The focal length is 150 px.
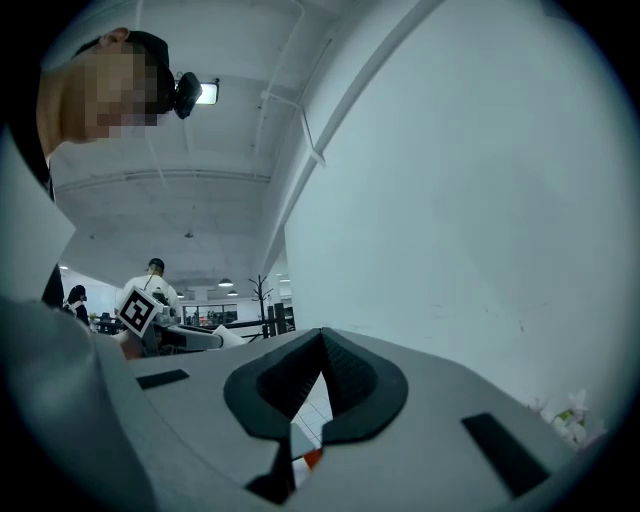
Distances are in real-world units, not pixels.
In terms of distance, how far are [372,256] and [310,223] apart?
2.095 ft

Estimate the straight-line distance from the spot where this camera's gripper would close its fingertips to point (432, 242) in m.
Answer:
0.42

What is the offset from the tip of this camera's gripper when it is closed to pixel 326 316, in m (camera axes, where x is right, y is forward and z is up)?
(0.034, 0.785, -0.330)

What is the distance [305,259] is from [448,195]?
3.310 feet

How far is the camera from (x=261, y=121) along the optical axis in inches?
51.19

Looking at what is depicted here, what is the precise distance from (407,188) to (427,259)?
9.18 inches

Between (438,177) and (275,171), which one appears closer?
(438,177)

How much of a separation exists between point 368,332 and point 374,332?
3.4 centimetres

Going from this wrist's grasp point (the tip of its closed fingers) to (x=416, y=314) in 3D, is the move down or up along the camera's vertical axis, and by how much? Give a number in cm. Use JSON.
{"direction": "down", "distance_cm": 13.1}

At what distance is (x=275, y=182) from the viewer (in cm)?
209.3

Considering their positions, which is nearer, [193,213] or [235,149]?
[235,149]

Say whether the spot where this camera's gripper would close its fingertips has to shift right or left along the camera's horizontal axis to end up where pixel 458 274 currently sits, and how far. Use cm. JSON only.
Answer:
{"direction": "right", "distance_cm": 35.0}

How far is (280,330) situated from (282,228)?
5.639 ft

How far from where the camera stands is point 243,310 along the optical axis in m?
4.56

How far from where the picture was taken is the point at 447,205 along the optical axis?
12.65 inches

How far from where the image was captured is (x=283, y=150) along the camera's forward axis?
1767mm

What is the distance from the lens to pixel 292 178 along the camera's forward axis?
1427mm

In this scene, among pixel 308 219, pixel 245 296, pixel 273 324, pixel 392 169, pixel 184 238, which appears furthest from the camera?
pixel 245 296

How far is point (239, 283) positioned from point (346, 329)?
513.6cm

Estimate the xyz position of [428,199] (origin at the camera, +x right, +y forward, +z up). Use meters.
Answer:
(0.306, 0.368, 0.159)

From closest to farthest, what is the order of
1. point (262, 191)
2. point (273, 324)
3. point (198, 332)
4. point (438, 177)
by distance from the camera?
1. point (198, 332)
2. point (438, 177)
3. point (273, 324)
4. point (262, 191)

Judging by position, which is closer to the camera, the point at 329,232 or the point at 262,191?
the point at 329,232

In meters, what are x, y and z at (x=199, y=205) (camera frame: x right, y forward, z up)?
(-2.693, 2.696, 1.080)

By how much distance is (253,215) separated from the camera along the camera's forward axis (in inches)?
138.08

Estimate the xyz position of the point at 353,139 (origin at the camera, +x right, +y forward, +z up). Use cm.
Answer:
(15.6, 63.8, 57.5)

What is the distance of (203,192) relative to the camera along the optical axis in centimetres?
242.7

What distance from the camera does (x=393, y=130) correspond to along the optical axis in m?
0.44
